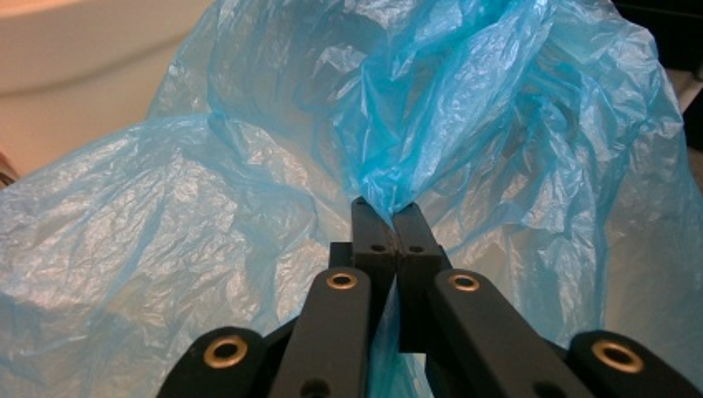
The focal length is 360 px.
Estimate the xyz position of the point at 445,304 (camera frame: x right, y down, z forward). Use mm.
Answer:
(18, 20, 67)

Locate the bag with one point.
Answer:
(206, 218)

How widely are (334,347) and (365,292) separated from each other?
0.052 ft

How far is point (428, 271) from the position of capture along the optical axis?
3.16 inches

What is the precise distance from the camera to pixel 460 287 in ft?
0.234

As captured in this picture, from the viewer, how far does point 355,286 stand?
72 millimetres

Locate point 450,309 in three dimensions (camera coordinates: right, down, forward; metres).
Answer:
(0.018, 0.020, 0.065)

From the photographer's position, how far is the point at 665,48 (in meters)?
1.395

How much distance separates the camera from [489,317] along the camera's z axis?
6.2 cm

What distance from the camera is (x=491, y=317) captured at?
2.45 inches

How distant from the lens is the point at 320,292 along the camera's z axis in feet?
0.229

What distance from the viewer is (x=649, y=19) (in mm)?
1386
